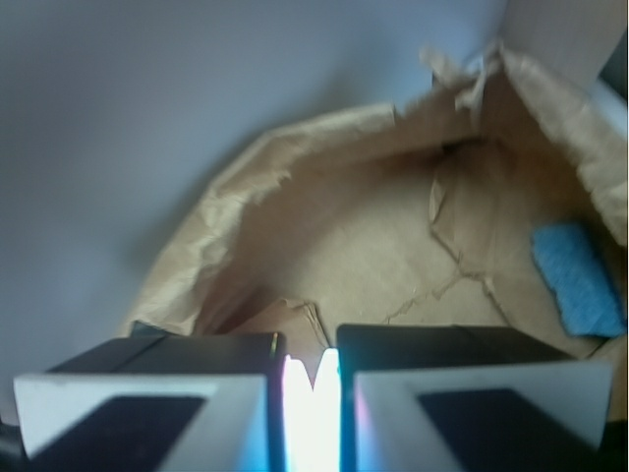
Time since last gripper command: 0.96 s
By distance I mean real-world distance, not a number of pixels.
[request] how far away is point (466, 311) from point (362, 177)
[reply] Somewhere around 0.113 meters.
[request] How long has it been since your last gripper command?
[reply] It has been 0.96 s since my last gripper command.
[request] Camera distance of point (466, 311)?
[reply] 0.208 meters.
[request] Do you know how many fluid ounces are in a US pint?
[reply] 16 fluid ounces
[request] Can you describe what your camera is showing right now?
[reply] I'm looking past my two gripper fingers into an open, crumpled brown paper bag with a blue, sponge-like block on the right side, against a plain grey surface.
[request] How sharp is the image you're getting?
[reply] Rather soft and slightly blurry.
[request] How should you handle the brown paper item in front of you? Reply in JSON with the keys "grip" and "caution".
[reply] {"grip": "light pinch on the rim", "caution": "the paper is thin and creased, so avoid pulling hard or it may tear"}
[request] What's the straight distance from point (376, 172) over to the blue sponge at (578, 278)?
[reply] roughly 0.143 meters
